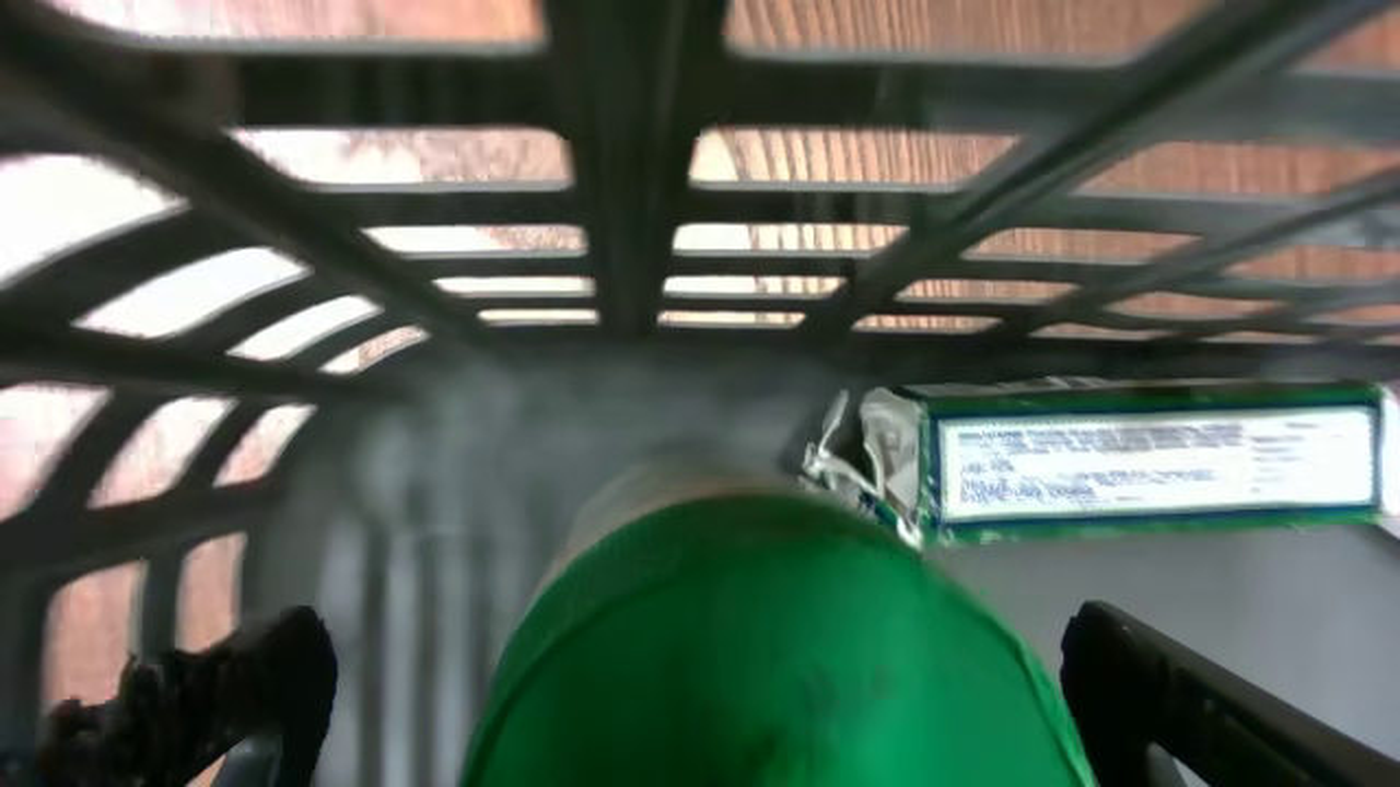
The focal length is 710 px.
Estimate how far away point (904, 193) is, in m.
0.068
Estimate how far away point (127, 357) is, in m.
0.079
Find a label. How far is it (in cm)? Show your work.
Pixel: (1160, 462)
Edges: (1156, 413), (1159, 509)
Span in pixels = sqrt((1159 - 1156)**2 + (509 - 413)**2) = 96 px
True span ~ 1.7 cm
Distance from the camera = focal length * true span / span in pixels = 710 * 1.7 / 96 = 12.6 cm
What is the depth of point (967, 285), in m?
0.101
